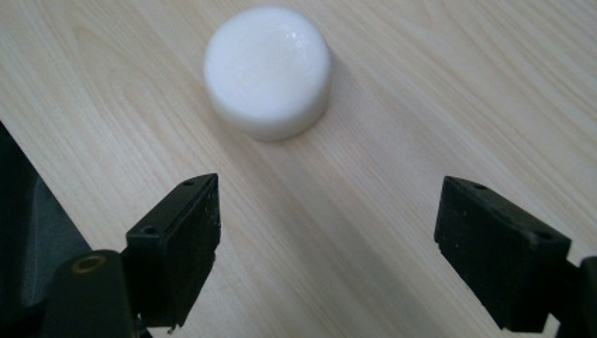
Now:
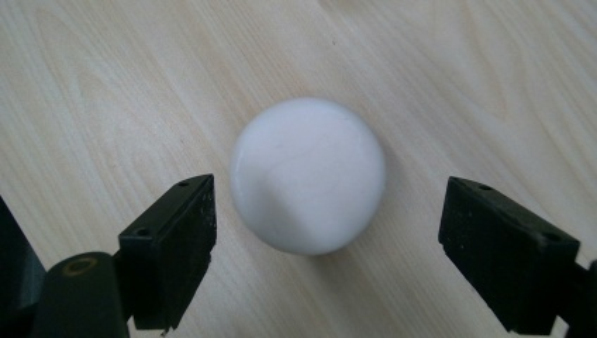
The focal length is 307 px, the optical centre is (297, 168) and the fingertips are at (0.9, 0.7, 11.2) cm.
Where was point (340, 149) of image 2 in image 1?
[289, 39]
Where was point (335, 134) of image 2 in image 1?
[285, 28]
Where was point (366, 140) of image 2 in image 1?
[311, 32]
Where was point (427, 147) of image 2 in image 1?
[370, 55]
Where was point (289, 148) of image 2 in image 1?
[249, 41]
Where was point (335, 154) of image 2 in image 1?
[286, 42]
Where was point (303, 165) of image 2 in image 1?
[261, 52]
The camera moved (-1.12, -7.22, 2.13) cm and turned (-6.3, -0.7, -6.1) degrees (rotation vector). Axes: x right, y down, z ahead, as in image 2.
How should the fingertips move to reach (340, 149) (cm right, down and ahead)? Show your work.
In image 1: (289, 39)
Lens distortion: small
Without the rotation = (289, 39) rotated by (6.3, 0.7, 6.1) degrees = (309, -3)
Parallax in y = -3 - 149 = -152 px
Pixels from centre = -3 - 168 = -171 px
Depth = (focal length * move down - pixels from centre * move ahead) / parallax = (307 * (-7.22) - (-171) * 2.13) / (-152) = (-2216.54 - (-364.23)) / (-152) = -1852.31 / (-152) = 12.2 cm
Right of the camera = (x - centre x) * depth / focal length = (340 - 297) * 12.2 / 307 = 1.7 cm
Down from the camera = (y - centre y) * depth / focal length = (149 - 168) * 12.2 / 307 = -0.8 cm
Offset = (right, down, depth) - fingertips = (1.7, -0.8, 12.2) - (0.9, 0.7, 11.2) = (0.8, -1.5, 1.0) cm
Between the fingers? maybe
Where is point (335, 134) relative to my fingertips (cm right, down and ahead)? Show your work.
In image 1: (285, 28)
Lens distortion: small
Without the rotation = (285, 28) rotated by (6.3, 0.7, 6.1) degrees = (306, -15)
Parallax in y = -15 - 134 = -149 px
Pixels from centre = -15 - 168 = -183 px
Depth = (focal length * move down - pixels from centre * move ahead) / parallax = (307 * (-7.22) - (-183) * 2.13) / (-149) = (-2216.54 - (-389.79)) / (-149) = -1826.75 / (-149) = 12.3 cm
Right of the camera = (x - centre x) * depth / focal length = (335 - 297) * 12.3 / 307 = 1.5 cm
Down from the camera = (y - centre y) * depth / focal length = (134 - 168) * 12.3 / 307 = -1.4 cm
Offset = (right, down, depth) - fingertips = (1.5, -1.4, 12.3) - (0.9, 0.7, 11.2) = (0.6, -2.1, 1.1) cm
Between the fingers? no
